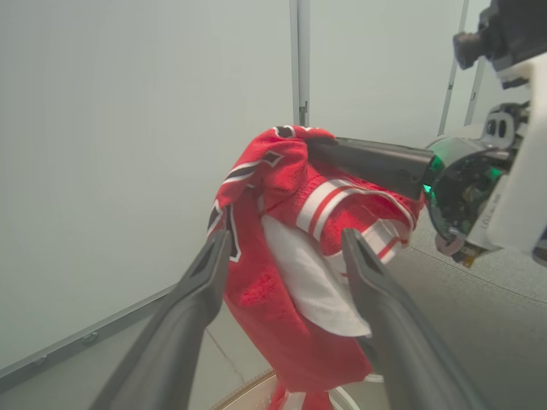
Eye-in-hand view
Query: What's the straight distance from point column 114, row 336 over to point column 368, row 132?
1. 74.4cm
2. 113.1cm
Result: 2
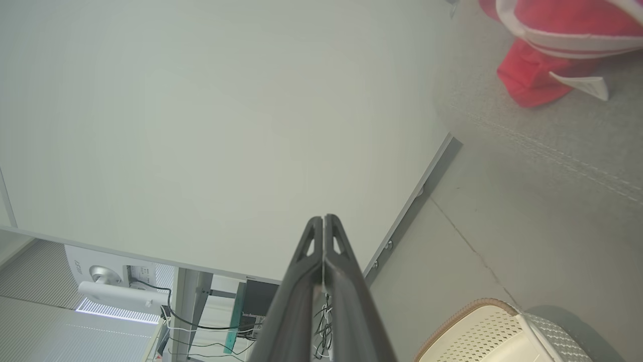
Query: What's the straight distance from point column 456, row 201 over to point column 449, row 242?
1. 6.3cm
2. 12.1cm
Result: 2
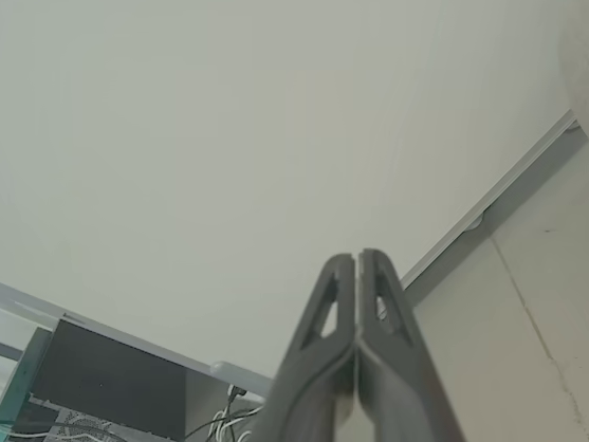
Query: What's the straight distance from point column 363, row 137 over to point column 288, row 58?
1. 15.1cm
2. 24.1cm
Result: 1
